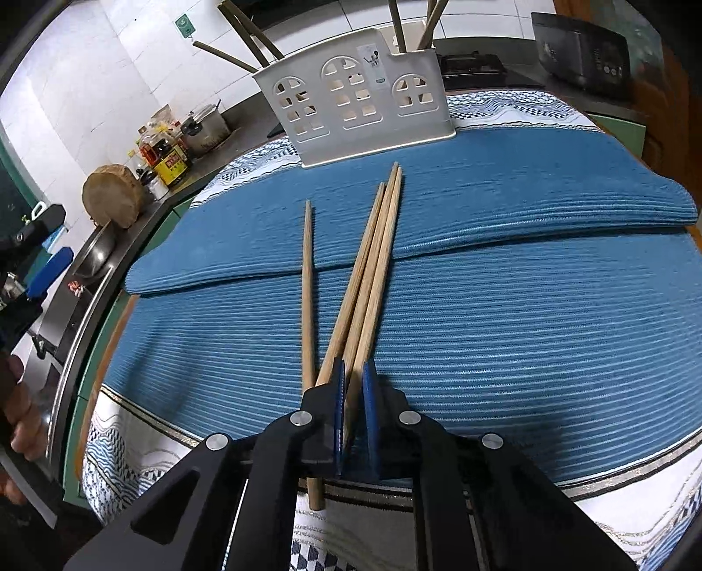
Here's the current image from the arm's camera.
closest between the blue ribbed cloth located at (504, 316) and point (182, 224): the blue ribbed cloth located at (504, 316)
range point (190, 372) to the blue ribbed cloth located at (504, 316): 9.1 inches
point (523, 279)/point (284, 299) closer to camera: point (523, 279)
point (523, 279) to point (182, 224) dist: 18.5 inches
